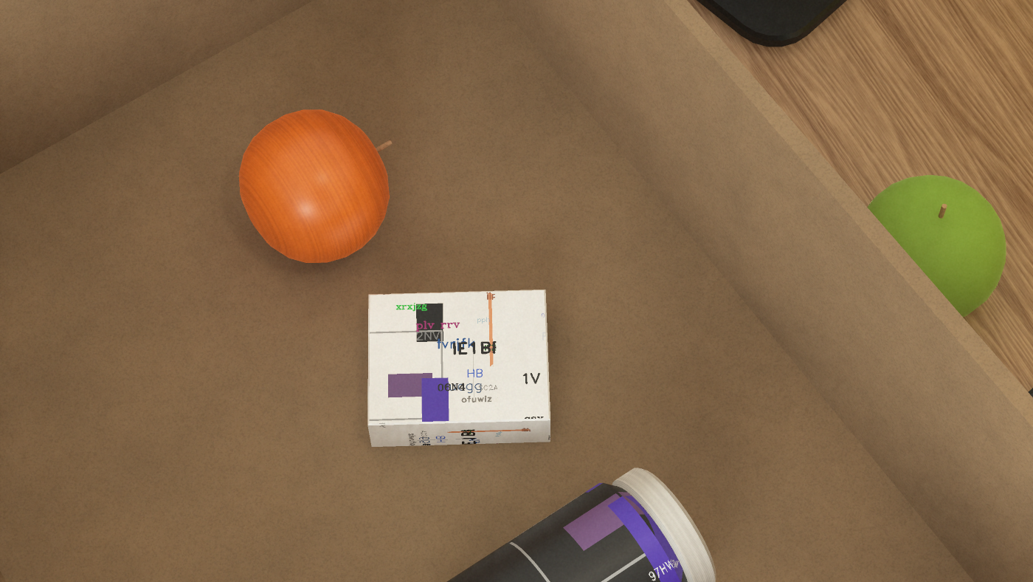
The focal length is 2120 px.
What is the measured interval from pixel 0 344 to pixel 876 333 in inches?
17.36

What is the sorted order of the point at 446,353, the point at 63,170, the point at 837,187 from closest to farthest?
the point at 837,187 → the point at 446,353 → the point at 63,170

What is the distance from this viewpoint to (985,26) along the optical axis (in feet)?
3.823

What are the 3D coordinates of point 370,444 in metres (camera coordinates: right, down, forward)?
(-0.073, 0.076, 1.050)

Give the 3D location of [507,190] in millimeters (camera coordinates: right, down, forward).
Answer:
(-5, -53, 1115)

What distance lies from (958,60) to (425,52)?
11.43 inches

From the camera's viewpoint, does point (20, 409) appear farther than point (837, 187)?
Yes

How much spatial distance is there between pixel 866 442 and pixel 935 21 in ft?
0.862

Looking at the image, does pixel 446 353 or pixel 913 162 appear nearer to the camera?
pixel 446 353

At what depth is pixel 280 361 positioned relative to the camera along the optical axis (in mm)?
1071

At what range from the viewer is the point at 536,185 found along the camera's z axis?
1.116 metres

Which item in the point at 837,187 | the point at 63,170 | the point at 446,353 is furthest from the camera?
the point at 63,170

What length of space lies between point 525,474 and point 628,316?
0.101 meters

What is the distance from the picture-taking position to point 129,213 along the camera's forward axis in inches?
43.75

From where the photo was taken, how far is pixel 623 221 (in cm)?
110.6

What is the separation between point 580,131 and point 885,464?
0.802ft

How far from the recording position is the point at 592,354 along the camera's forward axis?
3.515ft

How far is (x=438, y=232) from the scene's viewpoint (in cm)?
110.4

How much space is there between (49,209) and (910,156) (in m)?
0.456

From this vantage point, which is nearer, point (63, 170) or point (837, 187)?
point (837, 187)

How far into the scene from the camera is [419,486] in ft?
3.411

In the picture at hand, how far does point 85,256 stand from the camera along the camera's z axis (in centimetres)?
110.0

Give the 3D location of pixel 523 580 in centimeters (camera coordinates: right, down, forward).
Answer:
(0.3, 12.9, 94.2)
